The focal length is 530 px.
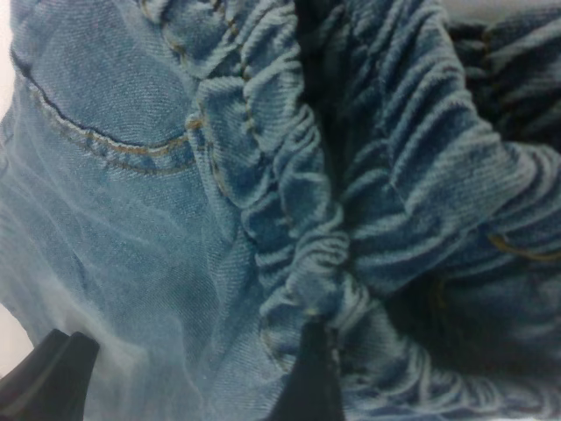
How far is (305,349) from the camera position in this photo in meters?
0.111

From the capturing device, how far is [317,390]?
9.4 cm

